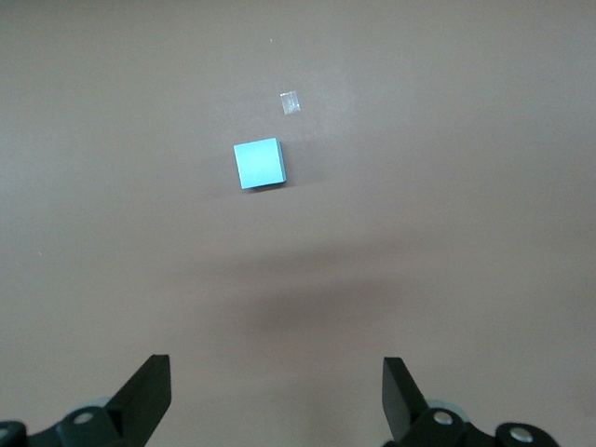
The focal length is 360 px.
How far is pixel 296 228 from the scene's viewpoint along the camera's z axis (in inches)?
22.69

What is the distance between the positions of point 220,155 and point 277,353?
13.46 inches

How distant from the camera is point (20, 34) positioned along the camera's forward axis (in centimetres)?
53.5

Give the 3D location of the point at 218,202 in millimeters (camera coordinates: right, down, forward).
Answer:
(-131, -40, 572)

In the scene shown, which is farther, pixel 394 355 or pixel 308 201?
pixel 394 355

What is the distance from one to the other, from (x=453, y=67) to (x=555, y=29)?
14.8 cm

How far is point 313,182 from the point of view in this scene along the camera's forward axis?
1.845 feet

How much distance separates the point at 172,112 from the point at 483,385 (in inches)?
26.82

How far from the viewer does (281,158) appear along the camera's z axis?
1.770 ft

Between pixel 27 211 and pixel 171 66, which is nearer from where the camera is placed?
pixel 171 66

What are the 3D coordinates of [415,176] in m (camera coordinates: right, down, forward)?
(0.177, -0.079, 0.556)

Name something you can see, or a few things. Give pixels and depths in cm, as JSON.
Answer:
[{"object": "tiny pale scrap", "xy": [289, 102], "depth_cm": 54.1}]

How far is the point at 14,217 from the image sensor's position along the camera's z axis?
586mm

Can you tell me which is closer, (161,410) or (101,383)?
(161,410)

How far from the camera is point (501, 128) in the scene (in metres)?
0.54

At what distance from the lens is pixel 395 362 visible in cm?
14.7

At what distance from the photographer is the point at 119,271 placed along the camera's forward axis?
0.60 metres

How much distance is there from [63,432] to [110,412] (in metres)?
0.01
